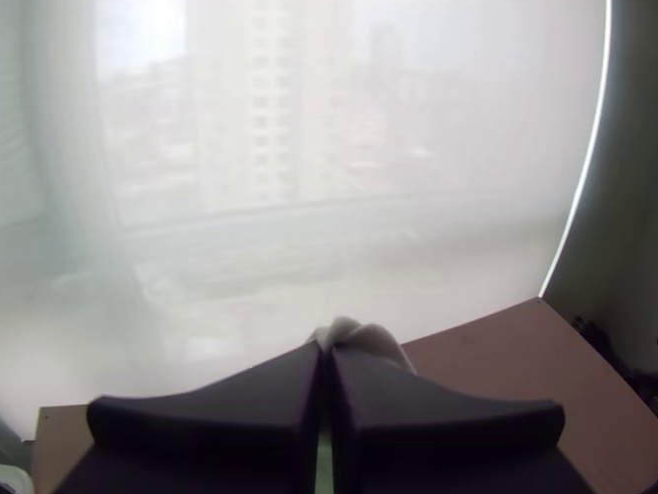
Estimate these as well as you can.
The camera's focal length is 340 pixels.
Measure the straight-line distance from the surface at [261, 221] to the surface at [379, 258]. Roughly 27.8 cm.
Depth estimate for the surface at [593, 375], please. It's roughly 57.0 cm from the lens.
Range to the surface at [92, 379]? Around 62.8 cm.
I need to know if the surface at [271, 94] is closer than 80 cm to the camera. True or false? true
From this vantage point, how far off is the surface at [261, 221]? Approximately 61.6 cm.
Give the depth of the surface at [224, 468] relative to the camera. The surface at [224, 468] sits about 3.8 cm away.
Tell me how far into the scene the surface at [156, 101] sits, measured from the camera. The surface at [156, 101] sits about 45.9 cm away.
